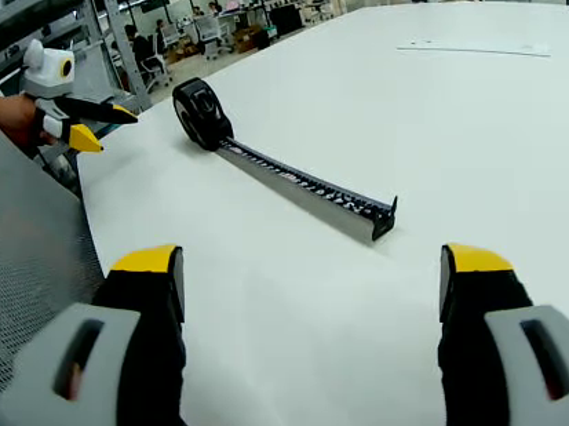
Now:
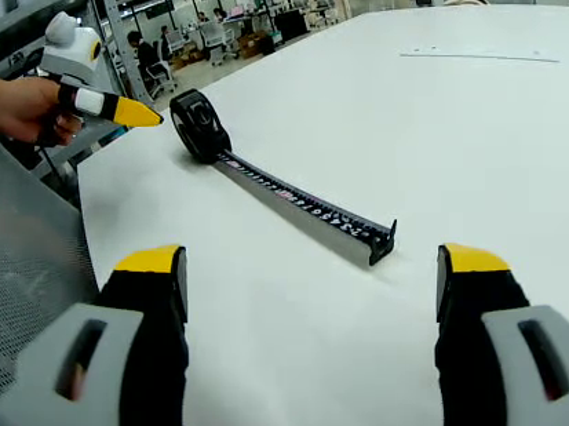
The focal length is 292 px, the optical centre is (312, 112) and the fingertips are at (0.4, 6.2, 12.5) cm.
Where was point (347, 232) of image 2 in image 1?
[350, 209]
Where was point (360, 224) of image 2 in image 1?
[362, 202]
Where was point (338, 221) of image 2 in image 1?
[340, 200]
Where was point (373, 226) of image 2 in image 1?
[374, 203]
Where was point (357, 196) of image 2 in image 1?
[358, 178]
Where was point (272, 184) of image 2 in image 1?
[275, 167]
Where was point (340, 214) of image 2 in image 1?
[343, 193]
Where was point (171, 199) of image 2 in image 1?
[174, 185]
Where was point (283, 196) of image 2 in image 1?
[286, 178]
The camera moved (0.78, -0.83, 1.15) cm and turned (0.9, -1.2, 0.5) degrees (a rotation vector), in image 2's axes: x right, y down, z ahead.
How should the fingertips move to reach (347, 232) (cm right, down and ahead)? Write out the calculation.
In image 1: (350, 209)
Lens distortion: too large to triangulate
Depth by eye ≈ 17.7 cm
Right of the camera ≈ 2.3 cm
Down from the camera ≈ 7.8 cm
From the fingertips = (right, down, depth) - fingertips = (2.3, 7.8, 17.7) - (0.4, 6.2, 12.5) = (1.9, 1.6, 5.2) cm
Between the fingers? no
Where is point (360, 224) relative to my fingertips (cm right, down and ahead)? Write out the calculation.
In image 1: (362, 202)
Lens distortion: too large to triangulate
Depth by eye ≈ 18.2 cm
Right of the camera ≈ 3.1 cm
Down from the camera ≈ 7.4 cm
From the fingertips = (right, down, depth) - fingertips = (3.1, 7.4, 18.2) - (0.4, 6.2, 12.5) = (2.7, 1.2, 5.7) cm
Between the fingers? no
